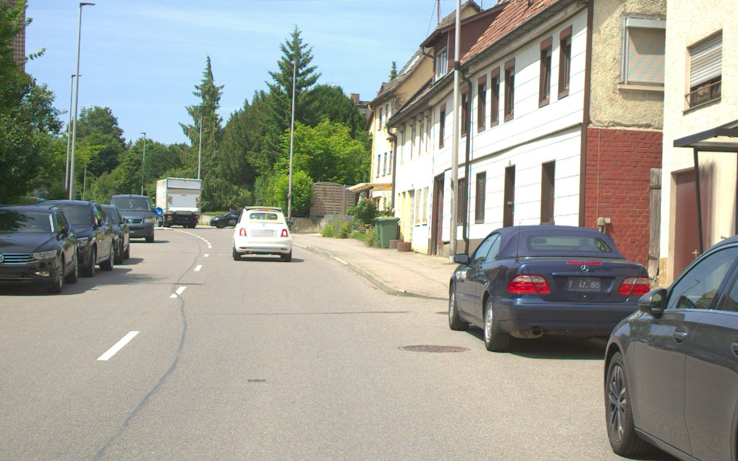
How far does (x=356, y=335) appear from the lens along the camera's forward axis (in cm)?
1619

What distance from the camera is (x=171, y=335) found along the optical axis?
15831 mm

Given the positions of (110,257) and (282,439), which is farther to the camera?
(110,257)

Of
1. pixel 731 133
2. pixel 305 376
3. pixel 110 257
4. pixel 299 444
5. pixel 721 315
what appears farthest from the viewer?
pixel 110 257

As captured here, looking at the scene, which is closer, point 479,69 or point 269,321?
point 269,321

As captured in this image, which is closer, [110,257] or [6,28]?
[6,28]

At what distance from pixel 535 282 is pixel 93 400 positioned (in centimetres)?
505

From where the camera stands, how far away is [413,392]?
37.2ft

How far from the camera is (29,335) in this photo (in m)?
15.6

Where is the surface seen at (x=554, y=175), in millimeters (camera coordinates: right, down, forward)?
(3712, -1081, 27212)

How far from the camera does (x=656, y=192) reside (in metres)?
24.5

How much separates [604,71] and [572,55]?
209 centimetres

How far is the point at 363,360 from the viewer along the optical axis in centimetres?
1358

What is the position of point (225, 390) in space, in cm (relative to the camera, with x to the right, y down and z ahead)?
(-120, 133, 1138)

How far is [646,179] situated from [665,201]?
1.73ft

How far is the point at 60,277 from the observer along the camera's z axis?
22.1 meters

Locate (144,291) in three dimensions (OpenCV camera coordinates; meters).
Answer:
(-3.80, 1.02, 23.02)

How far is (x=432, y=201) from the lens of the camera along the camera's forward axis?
44028 millimetres

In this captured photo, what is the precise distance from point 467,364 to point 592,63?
1276 centimetres

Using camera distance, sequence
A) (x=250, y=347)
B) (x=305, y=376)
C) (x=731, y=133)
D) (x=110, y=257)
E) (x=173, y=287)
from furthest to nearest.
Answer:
(x=110, y=257) → (x=173, y=287) → (x=731, y=133) → (x=250, y=347) → (x=305, y=376)

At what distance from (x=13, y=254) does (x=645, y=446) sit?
15804 millimetres

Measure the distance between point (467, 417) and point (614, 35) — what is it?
51.9ft

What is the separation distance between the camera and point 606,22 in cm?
2439
